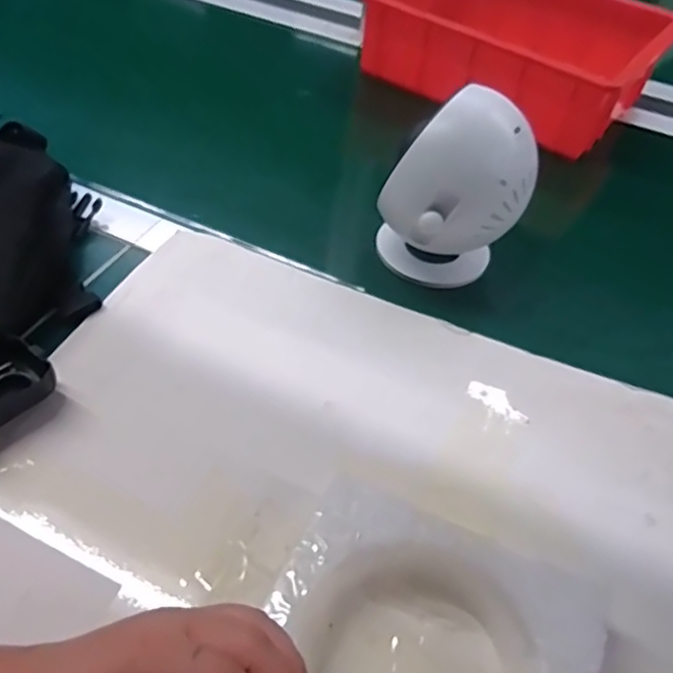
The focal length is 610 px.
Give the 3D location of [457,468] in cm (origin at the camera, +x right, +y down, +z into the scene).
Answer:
(7.5, 8.1, 36.9)

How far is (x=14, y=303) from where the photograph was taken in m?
0.391

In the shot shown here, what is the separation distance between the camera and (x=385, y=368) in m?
0.418

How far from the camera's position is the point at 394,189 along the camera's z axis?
0.439 m

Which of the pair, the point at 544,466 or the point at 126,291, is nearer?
the point at 544,466

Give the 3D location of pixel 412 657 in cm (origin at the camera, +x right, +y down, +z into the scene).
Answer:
(3.9, 16.3, 29.5)

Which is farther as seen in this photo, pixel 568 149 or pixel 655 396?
pixel 568 149

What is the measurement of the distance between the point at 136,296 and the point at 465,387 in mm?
245

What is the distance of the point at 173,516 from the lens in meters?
0.333

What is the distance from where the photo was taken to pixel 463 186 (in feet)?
1.371

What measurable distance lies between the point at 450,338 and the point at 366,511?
17.4cm

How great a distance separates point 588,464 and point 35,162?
1.493ft

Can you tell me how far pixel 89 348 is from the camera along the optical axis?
408mm

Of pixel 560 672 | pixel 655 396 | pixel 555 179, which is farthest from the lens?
pixel 555 179

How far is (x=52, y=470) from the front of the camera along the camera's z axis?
0.344 m

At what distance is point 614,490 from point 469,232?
19.5 centimetres

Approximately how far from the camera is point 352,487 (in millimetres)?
317

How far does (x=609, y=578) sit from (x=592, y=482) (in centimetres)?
6.1

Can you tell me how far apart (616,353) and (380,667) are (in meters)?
0.290

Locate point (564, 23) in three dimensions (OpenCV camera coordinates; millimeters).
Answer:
(257, -350, 727)

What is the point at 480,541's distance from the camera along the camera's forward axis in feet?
0.996

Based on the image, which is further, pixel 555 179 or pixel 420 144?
pixel 555 179

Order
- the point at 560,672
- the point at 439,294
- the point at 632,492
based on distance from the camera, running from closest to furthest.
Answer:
1. the point at 560,672
2. the point at 632,492
3. the point at 439,294
